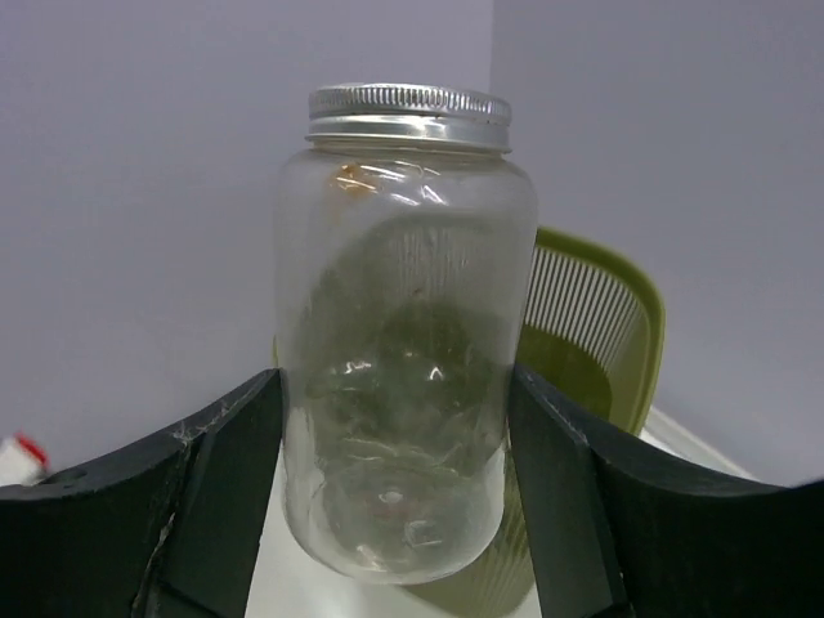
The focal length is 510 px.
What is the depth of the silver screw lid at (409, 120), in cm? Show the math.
True size ≈ 1.2 cm
Endpoints: (408, 146), (412, 85)
Size in the image = √((412 − 408)² + (146 − 85)²) = 61 px
Depth = focal length × true size ÷ size in the image = 510 × 1.2 ÷ 61 = 10.0 cm
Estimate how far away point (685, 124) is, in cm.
48.6
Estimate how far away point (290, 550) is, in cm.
52.7
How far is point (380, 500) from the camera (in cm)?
12.7
